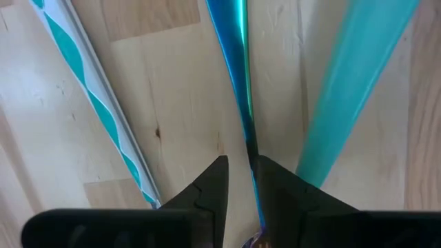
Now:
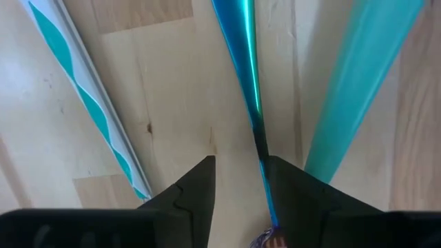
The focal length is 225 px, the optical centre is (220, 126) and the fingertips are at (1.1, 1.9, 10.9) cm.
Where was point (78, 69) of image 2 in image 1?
[89, 76]
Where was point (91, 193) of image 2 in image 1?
[101, 197]
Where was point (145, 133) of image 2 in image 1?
[154, 137]
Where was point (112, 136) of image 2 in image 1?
[121, 140]
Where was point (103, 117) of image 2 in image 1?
[113, 122]
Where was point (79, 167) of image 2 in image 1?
[89, 172]
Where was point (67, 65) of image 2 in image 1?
[79, 71]
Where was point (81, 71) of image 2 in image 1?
[92, 77]
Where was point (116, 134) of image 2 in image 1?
[125, 139]
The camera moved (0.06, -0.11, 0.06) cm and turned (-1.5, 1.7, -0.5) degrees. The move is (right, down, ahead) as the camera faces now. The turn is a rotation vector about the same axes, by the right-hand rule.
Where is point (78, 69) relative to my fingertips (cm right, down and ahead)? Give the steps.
Match in image 1: (89, 76)
Lens distortion: small
Corrected for the turn = (89, 76) rotated by (1.5, -1.7, 0.5) degrees = (80, 68)
Shift in x = 80 - 78 = 2 px, too small to triangulate
Estimated depth ≈ 10.4 cm
Right of the camera = (x - centre x) * depth / focal length = (78 - 220) * 10.4 / 225 = -6.6 cm
Down from the camera = (y - centre y) * depth / focal length = (69 - 126) * 10.4 / 225 = -2.6 cm
From the fingertips = (right, down, depth) - fingertips = (-6.6, -2.6, 10.4) - (1.1, 1.9, 10.9) = (-7.7, -4.5, -0.5) cm
Between the fingers? no
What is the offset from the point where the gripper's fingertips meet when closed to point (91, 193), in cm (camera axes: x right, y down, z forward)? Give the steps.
Match in image 1: (101, 197)
Lens distortion: small
Corrected for the turn = (101, 197) rotated by (1.5, -1.7, 0.5) degrees = (93, 191)
Shift in x = 93 - 91 = 2 px, too small to triangulate
Estimated depth ≈ 13.5 cm
Right of the camera = (x - centre x) * depth / focal length = (91 - 220) * 13.5 / 225 = -7.7 cm
Down from the camera = (y - centre y) * depth / focal length = (193 - 126) * 13.5 / 225 = 4.0 cm
From the fingertips = (right, down, depth) - fingertips = (-7.7, 4.0, 13.5) - (1.1, 1.9, 10.9) = (-8.8, 2.1, 2.6) cm
Between the fingers? no
